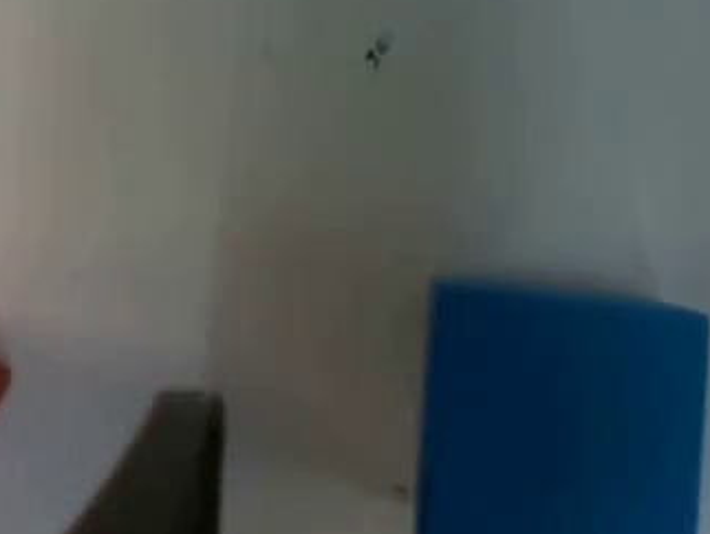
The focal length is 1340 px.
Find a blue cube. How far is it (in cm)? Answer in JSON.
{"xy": [567, 398], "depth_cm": 23.7}
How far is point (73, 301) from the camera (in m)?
0.297
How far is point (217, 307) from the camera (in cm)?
29.4
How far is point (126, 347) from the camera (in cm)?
29.5
